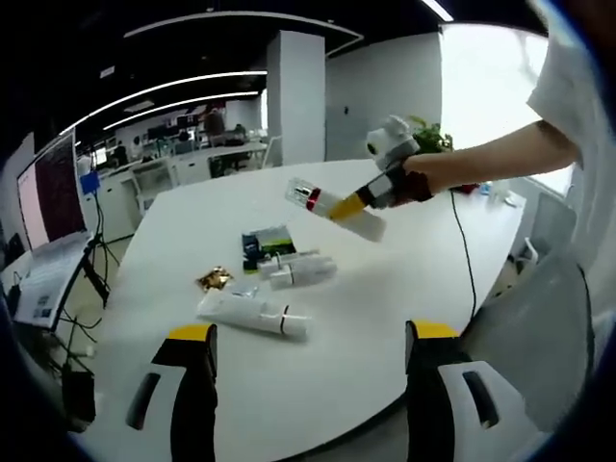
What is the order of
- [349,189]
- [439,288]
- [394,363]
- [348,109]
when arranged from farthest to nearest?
1. [348,109]
2. [349,189]
3. [439,288]
4. [394,363]

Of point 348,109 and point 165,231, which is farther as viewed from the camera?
point 348,109

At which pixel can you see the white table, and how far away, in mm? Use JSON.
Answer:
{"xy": [404, 279], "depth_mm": 357}

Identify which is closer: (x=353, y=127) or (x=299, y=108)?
(x=299, y=108)

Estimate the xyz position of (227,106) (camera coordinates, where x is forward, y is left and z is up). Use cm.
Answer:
(423.8, 219.3, 321.9)

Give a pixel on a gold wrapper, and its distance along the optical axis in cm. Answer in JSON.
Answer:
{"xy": [214, 279], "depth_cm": 35.8}

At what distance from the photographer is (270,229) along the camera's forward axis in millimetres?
528

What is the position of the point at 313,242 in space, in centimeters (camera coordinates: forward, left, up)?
(47.7, -0.2, -2.7)

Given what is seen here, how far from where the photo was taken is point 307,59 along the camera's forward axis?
87.00 inches

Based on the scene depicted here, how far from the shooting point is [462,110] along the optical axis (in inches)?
62.11

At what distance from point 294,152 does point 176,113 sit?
134.00 inches

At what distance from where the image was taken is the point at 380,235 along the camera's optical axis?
310mm

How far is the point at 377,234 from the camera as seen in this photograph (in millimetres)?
310

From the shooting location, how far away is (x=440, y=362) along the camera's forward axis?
0.204 ft

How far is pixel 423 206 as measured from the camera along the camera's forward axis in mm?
677

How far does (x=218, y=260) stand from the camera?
41.4cm

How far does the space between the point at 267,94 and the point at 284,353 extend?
3459 millimetres

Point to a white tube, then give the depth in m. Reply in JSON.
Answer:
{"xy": [252, 313], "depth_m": 0.271}

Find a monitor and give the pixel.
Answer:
(53, 187)

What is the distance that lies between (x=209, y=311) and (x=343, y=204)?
0.277 m

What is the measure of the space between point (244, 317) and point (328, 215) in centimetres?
19.8

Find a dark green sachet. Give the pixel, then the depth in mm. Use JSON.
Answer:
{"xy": [267, 237], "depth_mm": 492}

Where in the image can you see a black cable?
(464, 238)
